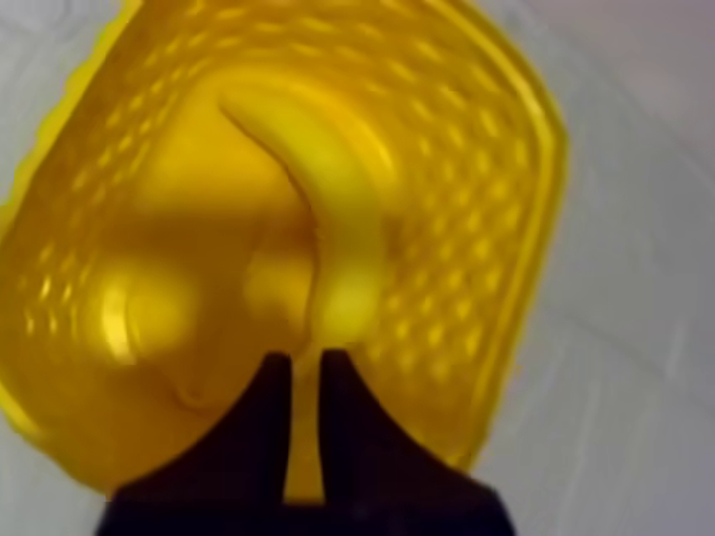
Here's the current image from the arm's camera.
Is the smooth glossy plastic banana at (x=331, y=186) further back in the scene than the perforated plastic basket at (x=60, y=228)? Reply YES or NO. YES
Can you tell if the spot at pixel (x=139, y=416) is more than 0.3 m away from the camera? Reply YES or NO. NO
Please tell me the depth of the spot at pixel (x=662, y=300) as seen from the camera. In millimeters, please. 375 mm
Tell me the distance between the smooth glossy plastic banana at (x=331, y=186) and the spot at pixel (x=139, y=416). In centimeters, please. 14.9 cm
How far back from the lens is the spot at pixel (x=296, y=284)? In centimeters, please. 27.7 cm
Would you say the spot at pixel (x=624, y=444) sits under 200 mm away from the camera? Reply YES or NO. NO
